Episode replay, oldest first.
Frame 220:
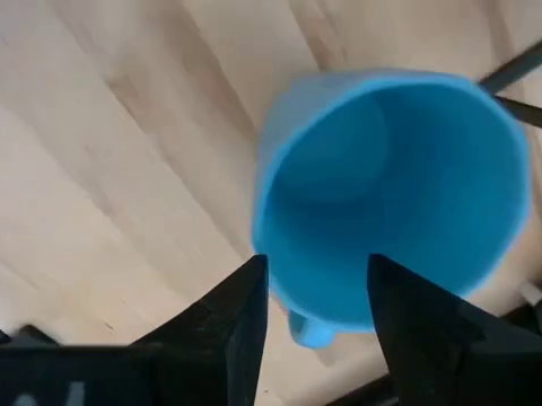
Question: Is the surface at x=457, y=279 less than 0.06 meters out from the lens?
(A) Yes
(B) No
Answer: (B) No

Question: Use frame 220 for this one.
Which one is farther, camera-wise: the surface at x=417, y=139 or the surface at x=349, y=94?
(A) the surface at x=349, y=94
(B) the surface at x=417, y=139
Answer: (B) the surface at x=417, y=139

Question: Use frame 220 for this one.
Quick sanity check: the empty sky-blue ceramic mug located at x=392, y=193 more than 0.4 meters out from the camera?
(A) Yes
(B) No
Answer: (B) No

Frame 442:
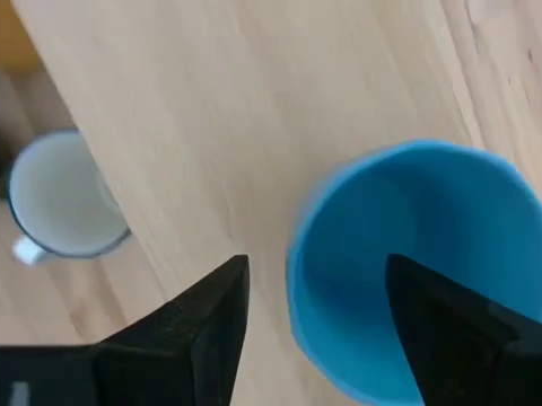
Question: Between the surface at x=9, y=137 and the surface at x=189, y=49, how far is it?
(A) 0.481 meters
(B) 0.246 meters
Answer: (B) 0.246 meters

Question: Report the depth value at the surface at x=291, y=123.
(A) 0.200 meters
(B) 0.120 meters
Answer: (A) 0.200 meters

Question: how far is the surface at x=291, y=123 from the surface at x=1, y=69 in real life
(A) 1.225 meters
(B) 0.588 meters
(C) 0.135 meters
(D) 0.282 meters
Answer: (D) 0.282 meters

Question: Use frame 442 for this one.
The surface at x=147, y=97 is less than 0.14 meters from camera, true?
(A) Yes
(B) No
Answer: (B) No

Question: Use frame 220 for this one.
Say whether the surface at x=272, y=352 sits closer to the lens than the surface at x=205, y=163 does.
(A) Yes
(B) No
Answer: (B) No

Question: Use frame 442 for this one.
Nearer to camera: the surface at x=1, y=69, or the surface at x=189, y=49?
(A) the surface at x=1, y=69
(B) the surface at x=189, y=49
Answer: (B) the surface at x=189, y=49

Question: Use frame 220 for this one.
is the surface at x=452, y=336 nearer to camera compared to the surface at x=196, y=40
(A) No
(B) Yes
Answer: (B) Yes

